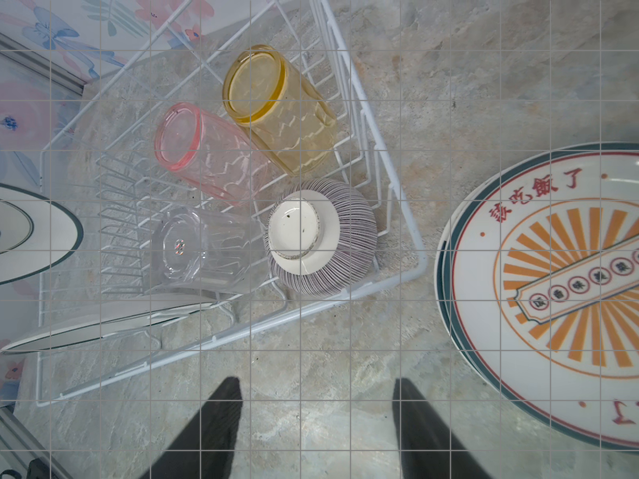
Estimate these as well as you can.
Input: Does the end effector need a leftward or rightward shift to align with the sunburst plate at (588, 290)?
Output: Right.
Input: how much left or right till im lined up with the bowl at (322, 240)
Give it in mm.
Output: Right by 7 millimetres.
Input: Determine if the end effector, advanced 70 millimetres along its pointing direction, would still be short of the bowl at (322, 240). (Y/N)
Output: Y.
